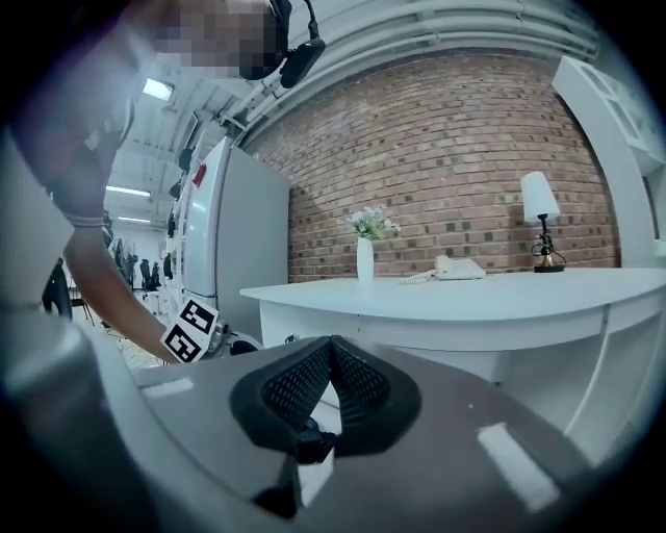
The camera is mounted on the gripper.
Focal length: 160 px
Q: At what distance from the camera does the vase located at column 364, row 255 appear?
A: 26.3in
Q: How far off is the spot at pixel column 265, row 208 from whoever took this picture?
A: 35.5in
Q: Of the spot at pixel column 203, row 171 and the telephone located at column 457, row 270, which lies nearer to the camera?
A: the telephone located at column 457, row 270
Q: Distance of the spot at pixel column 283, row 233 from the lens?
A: 41.1in
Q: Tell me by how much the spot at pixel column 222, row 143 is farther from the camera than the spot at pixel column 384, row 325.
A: 13.7in
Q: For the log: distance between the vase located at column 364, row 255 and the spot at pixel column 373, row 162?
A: 23.4in
